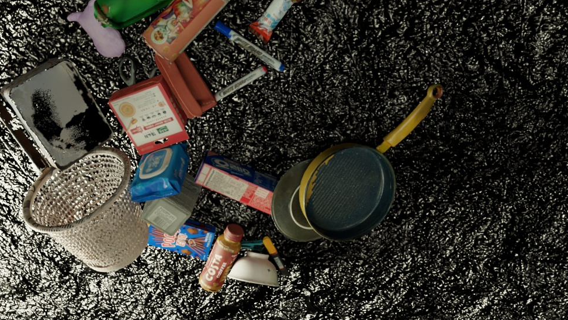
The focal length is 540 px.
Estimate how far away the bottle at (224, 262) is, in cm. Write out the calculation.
Edges: (238, 224), (205, 290)
Actual span ~ 16.5 cm
Span in the image = sqrt((238 - 205)**2 + (290 - 224)**2) = 74 px
Depth = focal length * actual span / span in the image = 540 * 16.5 / 74 = 120.4 cm
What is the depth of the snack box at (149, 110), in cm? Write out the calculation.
Edges: (133, 84), (167, 146)
Actual span ~ 13.5 cm
Span in the image = sqrt((167 - 133)**2 + (146 - 84)**2) = 71 px
Depth = focal length * actual span / span in the image = 540 * 13.5 / 71 = 102.7 cm
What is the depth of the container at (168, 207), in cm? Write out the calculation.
Edges: (192, 176), (150, 224)
Actual span ~ 13.2 cm
Span in the image = sqrt((192 - 150)**2 + (224 - 176)**2) = 64 px
Depth = focal length * actual span / span in the image = 540 * 13.2 / 64 = 111.4 cm
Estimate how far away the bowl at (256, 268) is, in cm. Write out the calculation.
Edges: (228, 274), (279, 284)
Actual span ~ 11.7 cm
Span in the image = sqrt((279 - 228)**2 + (284 - 274)**2) = 52 px
Depth = focal length * actual span / span in the image = 540 * 11.7 / 52 = 121.5 cm
